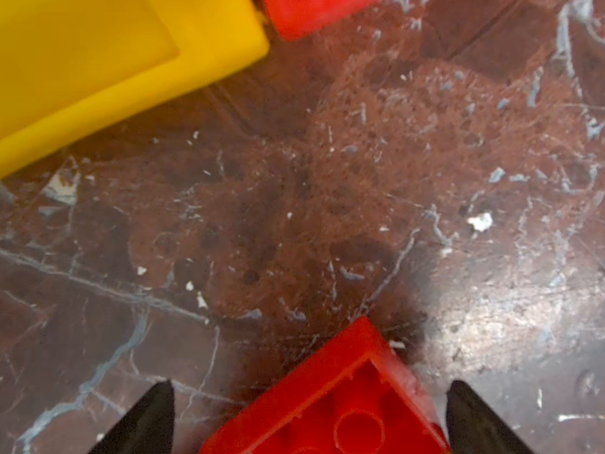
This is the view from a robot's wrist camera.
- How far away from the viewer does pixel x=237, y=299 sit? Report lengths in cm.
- Pixel x=237, y=299 sits about 11.4 centimetres away.
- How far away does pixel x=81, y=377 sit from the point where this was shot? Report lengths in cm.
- The depth is 12.4 centimetres.
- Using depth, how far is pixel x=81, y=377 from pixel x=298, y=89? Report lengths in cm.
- My estimate is 11.1 centimetres.
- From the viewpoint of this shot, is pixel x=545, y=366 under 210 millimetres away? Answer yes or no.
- Yes.
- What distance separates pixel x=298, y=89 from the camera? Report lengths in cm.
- About 9.9 centimetres.
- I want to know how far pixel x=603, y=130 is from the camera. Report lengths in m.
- About 0.094 metres from the camera.
